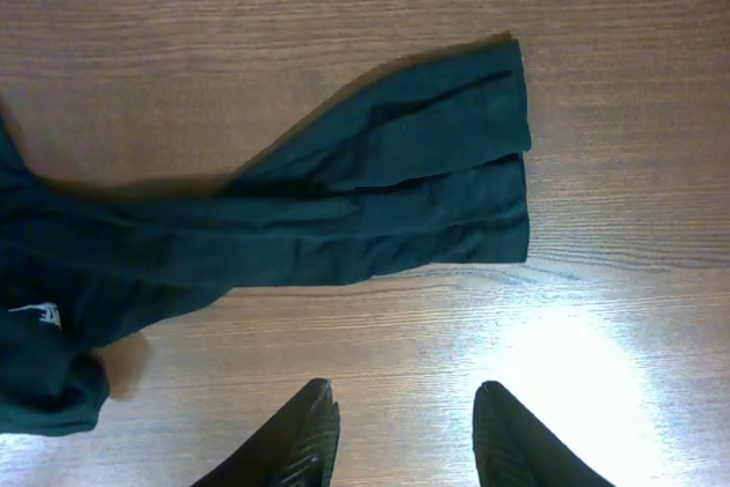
<question>Is the tool tip left of the garment at x=385, y=195? Return a boolean.</question>
<answer>false</answer>
<question>Advance the TCP 100 millimeters along its approach direction: would it remain short of the garment at x=385, y=195? Return a boolean.</question>
<answer>true</answer>
